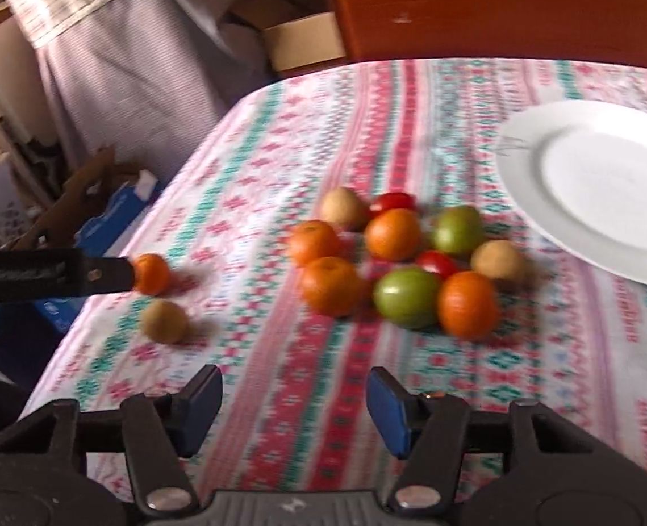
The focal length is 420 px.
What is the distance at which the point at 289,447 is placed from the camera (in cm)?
17.2

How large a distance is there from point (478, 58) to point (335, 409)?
14.42 inches

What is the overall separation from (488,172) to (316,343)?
17.4 centimetres

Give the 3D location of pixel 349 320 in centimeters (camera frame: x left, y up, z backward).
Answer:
(-1.3, -3.0, -22.0)

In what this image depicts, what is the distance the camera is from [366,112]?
0.385m

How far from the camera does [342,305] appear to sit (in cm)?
21.3

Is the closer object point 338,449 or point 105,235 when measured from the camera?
point 338,449

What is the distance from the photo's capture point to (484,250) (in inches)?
8.20

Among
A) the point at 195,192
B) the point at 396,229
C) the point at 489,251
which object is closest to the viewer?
the point at 489,251

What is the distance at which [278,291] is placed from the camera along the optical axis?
0.812ft

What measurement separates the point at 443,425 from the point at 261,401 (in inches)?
5.13

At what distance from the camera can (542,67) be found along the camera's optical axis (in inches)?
13.91

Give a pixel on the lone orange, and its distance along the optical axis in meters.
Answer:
(152, 272), 0.259 meters

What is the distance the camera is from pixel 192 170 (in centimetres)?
38.8

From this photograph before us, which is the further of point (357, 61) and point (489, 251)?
point (357, 61)

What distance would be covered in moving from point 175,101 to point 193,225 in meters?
0.335

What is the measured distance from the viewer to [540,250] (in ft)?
0.710

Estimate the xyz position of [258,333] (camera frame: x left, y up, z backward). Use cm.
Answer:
(3.5, -3.8, -22.6)

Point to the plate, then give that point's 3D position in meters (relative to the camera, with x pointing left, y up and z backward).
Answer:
(625,192), at (-0.205, 0.049, -0.230)
